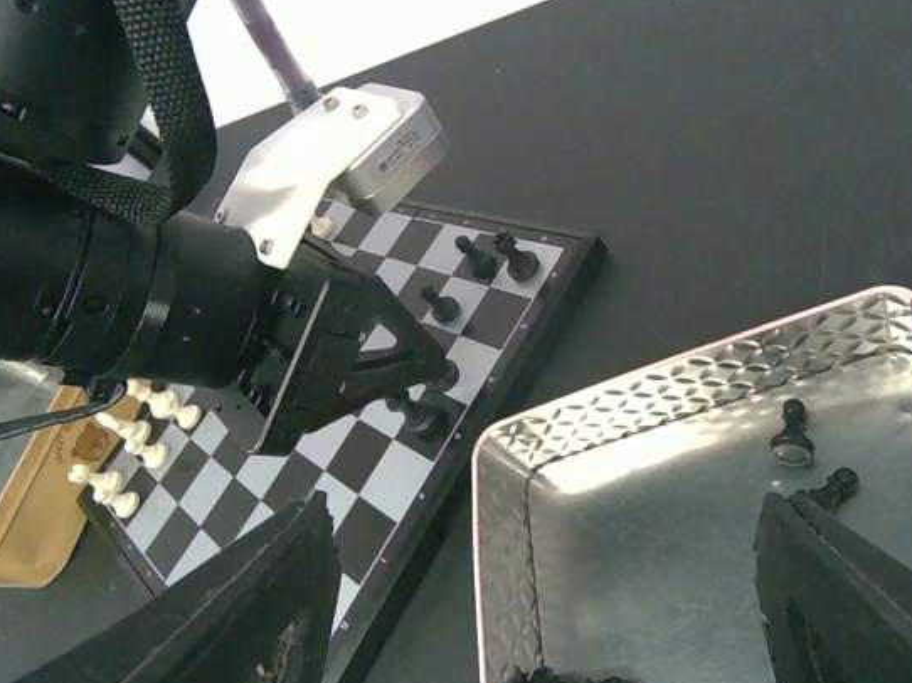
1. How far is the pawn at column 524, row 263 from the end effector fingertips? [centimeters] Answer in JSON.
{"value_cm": 25.4}
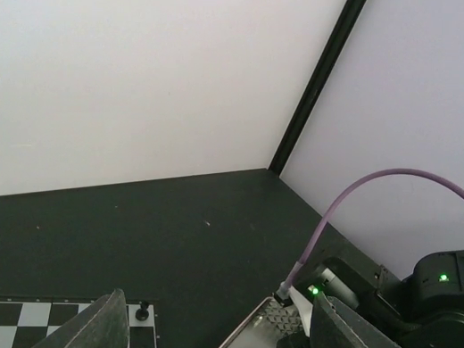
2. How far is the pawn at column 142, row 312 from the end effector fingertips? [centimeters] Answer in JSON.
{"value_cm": 39.3}
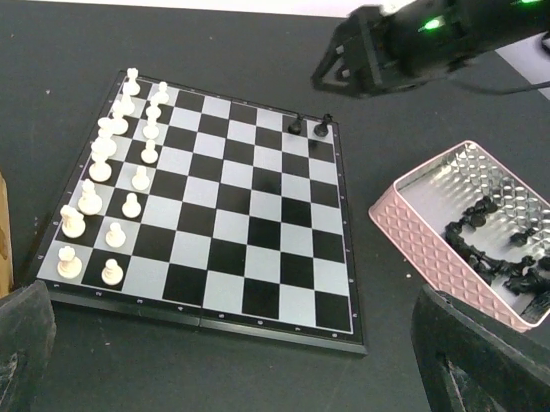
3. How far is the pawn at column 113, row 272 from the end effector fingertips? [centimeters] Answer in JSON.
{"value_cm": 23.1}
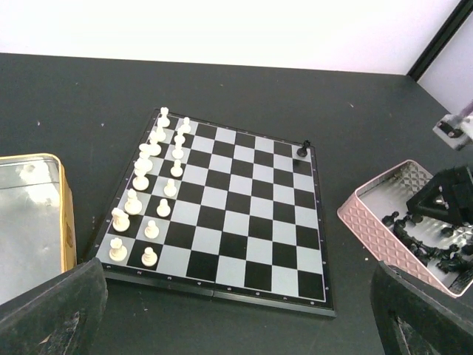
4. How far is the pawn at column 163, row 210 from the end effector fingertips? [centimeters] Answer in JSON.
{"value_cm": 26.6}
